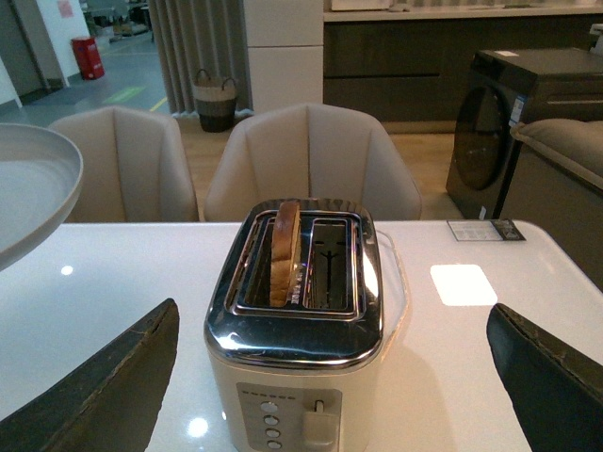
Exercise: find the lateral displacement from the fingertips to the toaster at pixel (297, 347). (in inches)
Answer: 0.5 in to the left
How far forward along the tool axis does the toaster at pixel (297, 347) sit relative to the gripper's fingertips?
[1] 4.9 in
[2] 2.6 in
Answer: [1] 4.9 in
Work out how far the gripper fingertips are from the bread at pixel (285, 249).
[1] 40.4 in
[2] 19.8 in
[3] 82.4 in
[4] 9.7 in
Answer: [4] 9.7 in
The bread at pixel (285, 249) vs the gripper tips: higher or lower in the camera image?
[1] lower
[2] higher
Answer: [2] higher
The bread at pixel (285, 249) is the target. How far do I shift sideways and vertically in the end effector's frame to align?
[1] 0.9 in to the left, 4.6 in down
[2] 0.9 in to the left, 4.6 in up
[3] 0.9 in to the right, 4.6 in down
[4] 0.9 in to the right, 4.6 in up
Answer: [1] 0.9 in to the left, 4.6 in down
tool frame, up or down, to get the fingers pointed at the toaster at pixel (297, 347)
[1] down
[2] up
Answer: [1] down
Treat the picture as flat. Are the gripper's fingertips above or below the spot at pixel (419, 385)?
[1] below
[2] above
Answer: [2] above
